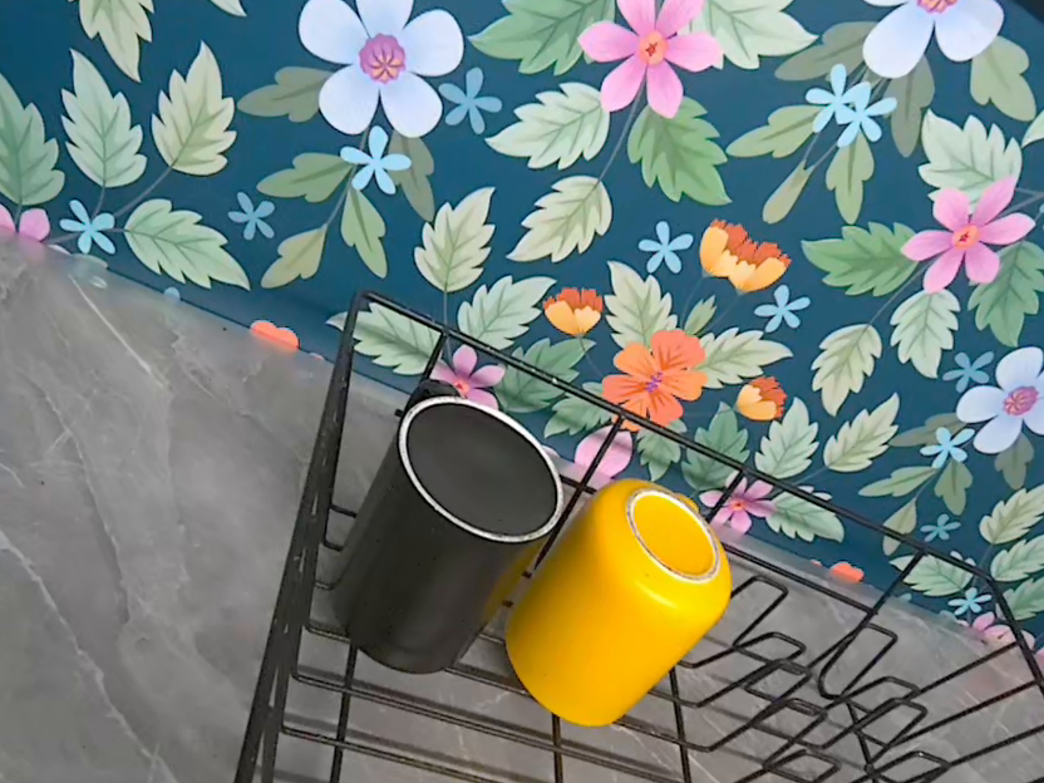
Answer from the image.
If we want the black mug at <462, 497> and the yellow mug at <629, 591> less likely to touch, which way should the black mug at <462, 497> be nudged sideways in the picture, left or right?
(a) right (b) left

(b) left

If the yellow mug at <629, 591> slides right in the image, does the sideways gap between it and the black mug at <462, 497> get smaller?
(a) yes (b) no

(b) no

